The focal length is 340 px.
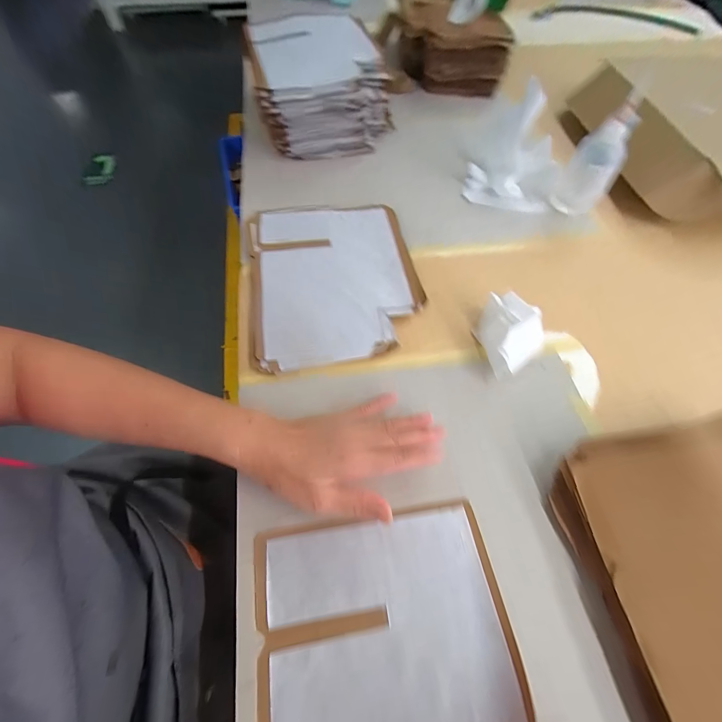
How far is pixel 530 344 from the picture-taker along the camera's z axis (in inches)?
14.95

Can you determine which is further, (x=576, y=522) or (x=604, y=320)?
(x=604, y=320)

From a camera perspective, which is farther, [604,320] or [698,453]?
[604,320]

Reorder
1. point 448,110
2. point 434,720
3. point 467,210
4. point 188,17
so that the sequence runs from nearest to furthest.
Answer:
point 434,720 < point 467,210 < point 448,110 < point 188,17

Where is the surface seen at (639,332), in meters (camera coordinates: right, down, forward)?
(0.381, -0.039, 0.470)

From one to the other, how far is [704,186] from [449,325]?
16.90 inches

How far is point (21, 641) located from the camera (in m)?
0.174

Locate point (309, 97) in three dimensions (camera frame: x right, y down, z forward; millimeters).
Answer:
(-73, -371, 485)

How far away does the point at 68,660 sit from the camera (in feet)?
0.613

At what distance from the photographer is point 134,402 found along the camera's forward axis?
0.931 feet

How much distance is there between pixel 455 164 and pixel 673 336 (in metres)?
0.426

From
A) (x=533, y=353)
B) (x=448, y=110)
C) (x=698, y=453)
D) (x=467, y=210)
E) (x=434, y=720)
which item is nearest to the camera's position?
(x=434, y=720)

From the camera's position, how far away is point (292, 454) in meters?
0.287

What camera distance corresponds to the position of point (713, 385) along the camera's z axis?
441 millimetres

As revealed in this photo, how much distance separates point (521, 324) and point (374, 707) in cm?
35.5

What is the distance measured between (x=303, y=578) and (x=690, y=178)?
699 mm

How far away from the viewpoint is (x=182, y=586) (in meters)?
0.309

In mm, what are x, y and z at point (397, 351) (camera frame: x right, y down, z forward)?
(42, -11, 399)

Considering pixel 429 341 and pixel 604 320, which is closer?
pixel 429 341

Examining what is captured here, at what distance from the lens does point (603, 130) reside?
17.79 inches

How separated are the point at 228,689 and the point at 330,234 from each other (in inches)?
20.11

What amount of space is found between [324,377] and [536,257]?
0.333 meters

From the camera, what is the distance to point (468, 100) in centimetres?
68.4
